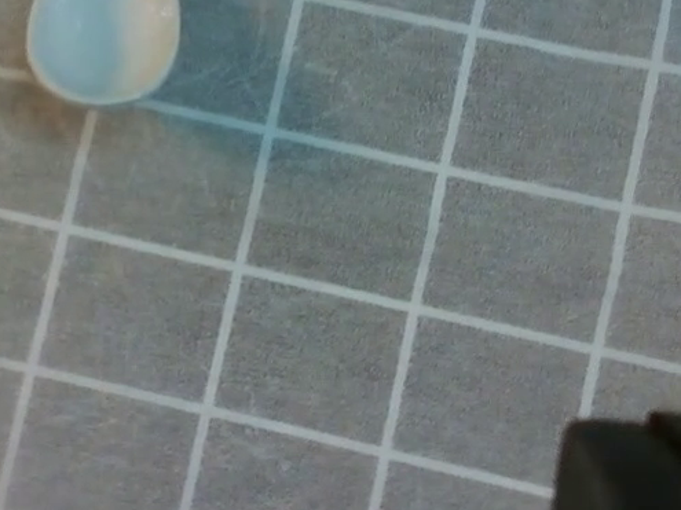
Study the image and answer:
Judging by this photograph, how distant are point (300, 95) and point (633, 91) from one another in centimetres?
9.2

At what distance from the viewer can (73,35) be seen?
1.044 feet

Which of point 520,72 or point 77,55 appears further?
point 520,72

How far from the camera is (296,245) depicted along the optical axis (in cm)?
34.3

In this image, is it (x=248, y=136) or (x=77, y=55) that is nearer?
(x=77, y=55)

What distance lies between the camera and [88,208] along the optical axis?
336 mm

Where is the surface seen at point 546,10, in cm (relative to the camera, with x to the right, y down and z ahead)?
(5.7, -6.9, 35.5)

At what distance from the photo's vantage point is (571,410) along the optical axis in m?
0.350

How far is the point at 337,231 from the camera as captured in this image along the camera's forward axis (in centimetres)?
34.5

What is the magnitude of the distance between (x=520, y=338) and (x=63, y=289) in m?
0.125

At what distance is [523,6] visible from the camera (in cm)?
35.4

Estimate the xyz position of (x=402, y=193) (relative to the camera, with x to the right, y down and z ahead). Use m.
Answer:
(0.017, -0.017, 0.348)

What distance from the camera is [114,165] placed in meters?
0.338

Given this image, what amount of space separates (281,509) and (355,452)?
0.025 meters

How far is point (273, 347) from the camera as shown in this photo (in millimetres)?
341

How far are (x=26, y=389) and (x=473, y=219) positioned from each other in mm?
131

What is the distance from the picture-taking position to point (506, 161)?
1.154 ft

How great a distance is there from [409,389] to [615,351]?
0.057 m

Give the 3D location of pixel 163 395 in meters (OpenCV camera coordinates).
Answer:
(-0.048, 0.038, 0.337)

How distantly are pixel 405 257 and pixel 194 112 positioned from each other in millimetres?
70

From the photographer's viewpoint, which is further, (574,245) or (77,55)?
(574,245)
